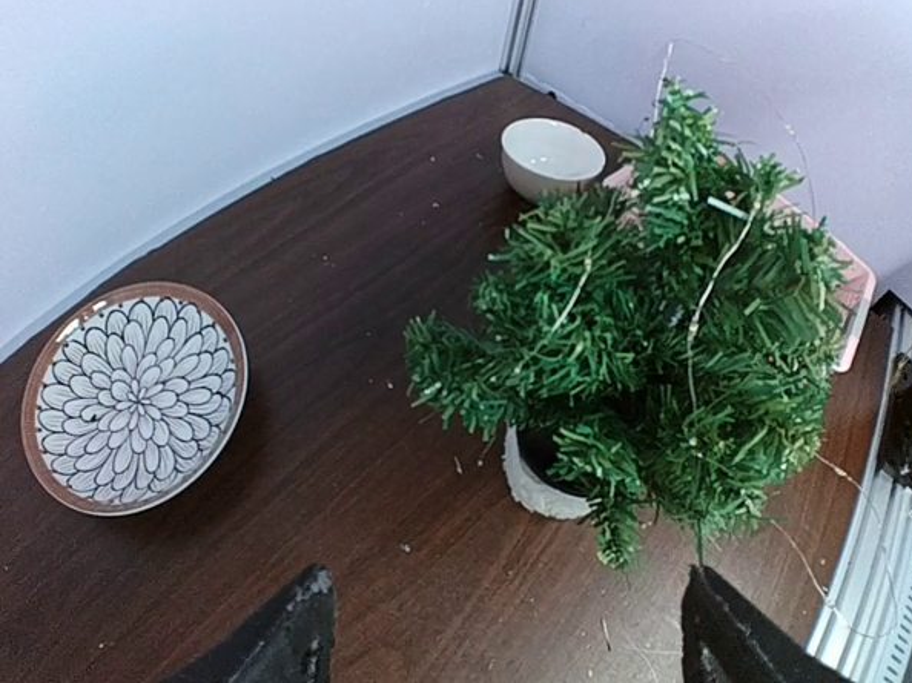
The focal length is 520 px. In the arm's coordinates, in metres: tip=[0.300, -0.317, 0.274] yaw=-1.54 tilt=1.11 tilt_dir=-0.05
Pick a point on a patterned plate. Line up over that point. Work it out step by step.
Patterned plate: pixel (134, 392)
Where the gripper would land: (445, 655)
Offset right in the picture ≈ -0.269 m
Offset up in the picture ≈ 0.158 m
Picture right, in the arm's axes = (cos(yaw), sin(yaw)) = (cos(-1.54), sin(-1.54)) = (0.031, -1.000)
Picture up, in the arm's axes = (-sin(yaw), cos(yaw)) = (1.000, 0.031)
Move = offset right × picture right + offset up × picture up = -0.269 × (0.031, -1.000) + 0.158 × (1.000, 0.031) = (0.150, 0.274) m
New position = tip + move = (0.300, -0.317) + (0.150, 0.274) = (0.450, -0.043) m
Length of the move = √(0.150² + 0.274²) = 0.312 m
Lined up before moving (within 0.02 m)? 0.312 ≥ 0.02, so no
